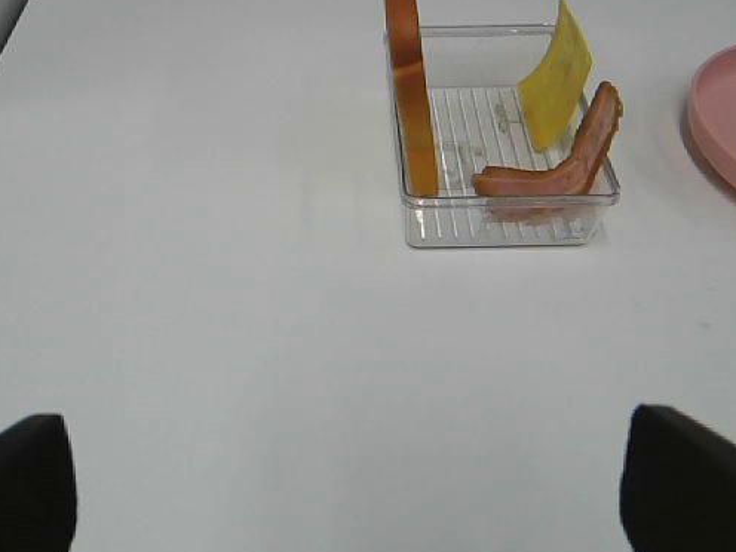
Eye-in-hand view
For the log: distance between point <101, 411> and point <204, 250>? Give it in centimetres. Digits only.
13

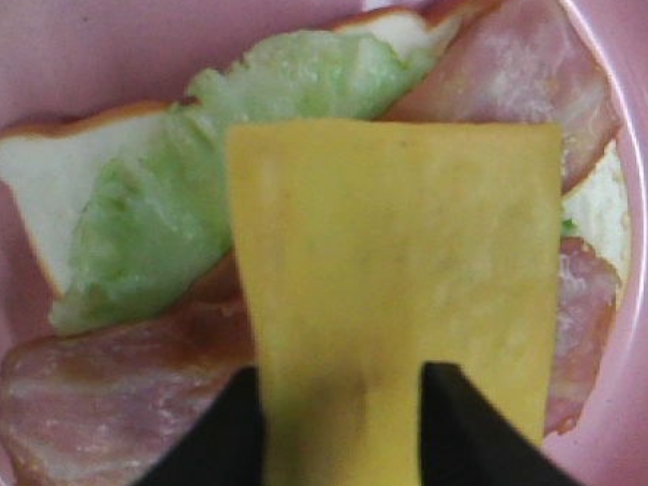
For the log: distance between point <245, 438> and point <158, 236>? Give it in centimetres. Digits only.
6

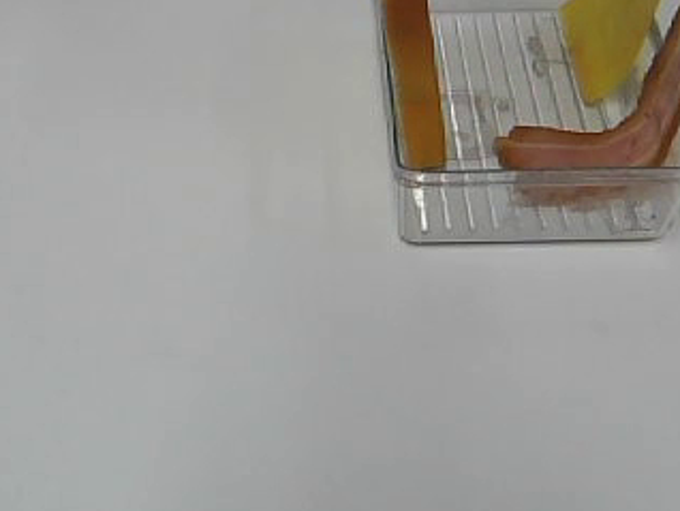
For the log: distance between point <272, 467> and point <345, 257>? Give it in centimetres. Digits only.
11

